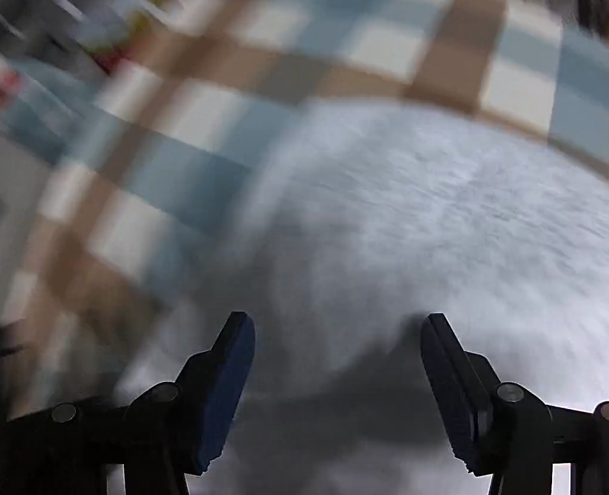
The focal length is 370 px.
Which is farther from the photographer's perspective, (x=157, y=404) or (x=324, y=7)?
(x=324, y=7)

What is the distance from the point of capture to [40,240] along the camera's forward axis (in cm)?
31.3

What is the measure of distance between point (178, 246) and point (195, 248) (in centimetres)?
1.5

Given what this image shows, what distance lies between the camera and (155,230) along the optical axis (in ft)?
0.943

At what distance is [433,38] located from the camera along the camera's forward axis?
0.290 m

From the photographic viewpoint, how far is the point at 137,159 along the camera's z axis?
31.3cm

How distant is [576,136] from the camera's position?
0.771 ft

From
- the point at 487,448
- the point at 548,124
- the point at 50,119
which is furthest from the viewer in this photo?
the point at 50,119

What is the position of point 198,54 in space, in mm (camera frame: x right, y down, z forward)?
(-116, -201, 338)

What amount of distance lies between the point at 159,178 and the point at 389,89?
0.696 ft

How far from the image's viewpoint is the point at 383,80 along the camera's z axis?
0.286 metres

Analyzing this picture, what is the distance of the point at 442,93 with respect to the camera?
271mm

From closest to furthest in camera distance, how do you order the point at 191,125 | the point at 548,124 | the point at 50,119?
the point at 548,124
the point at 191,125
the point at 50,119

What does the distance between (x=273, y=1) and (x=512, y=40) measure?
0.850 ft

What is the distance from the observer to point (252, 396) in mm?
197

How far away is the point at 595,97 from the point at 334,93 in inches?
9.79

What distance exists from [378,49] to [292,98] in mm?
94

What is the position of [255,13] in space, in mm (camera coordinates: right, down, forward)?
(-59, -254, 342)

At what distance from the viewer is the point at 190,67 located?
0.334m

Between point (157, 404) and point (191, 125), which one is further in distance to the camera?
point (191, 125)

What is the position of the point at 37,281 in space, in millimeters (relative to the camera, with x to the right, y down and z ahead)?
(-279, 39, 308)

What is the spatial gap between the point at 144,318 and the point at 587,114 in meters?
0.415

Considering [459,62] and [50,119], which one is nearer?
[459,62]
